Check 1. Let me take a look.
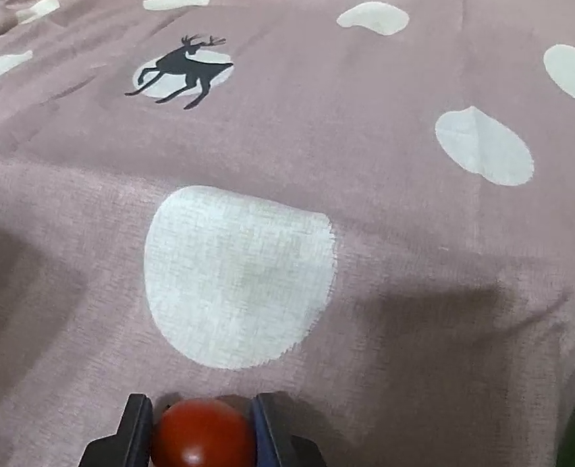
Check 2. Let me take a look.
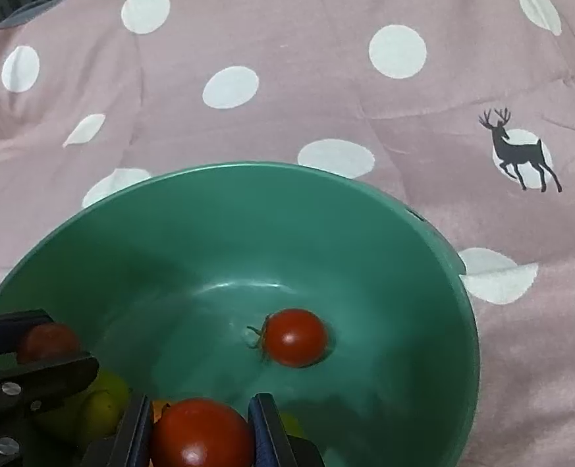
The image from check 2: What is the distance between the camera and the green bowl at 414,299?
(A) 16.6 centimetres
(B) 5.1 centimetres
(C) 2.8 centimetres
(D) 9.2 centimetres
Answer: A
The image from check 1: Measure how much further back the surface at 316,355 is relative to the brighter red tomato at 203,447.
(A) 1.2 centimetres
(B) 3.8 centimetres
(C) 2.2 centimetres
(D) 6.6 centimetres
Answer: B
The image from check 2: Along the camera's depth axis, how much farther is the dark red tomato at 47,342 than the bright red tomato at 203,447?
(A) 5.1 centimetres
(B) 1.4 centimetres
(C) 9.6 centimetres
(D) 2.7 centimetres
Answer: A
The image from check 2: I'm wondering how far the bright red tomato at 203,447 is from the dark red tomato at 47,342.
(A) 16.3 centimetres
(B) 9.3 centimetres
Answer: B
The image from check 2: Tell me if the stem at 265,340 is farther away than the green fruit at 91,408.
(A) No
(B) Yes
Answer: B
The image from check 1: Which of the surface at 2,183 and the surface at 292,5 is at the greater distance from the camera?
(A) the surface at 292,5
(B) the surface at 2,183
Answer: A
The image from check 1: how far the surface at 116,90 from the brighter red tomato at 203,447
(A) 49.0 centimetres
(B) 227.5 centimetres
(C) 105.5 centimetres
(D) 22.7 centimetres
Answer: D
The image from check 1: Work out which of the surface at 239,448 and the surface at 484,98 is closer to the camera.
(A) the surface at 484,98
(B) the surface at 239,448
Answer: B
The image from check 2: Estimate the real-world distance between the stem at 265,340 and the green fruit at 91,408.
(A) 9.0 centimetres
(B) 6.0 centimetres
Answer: A
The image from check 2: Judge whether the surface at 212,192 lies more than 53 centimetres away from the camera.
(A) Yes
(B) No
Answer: B
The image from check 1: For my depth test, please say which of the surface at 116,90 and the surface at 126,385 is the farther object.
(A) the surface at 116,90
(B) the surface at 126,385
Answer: A
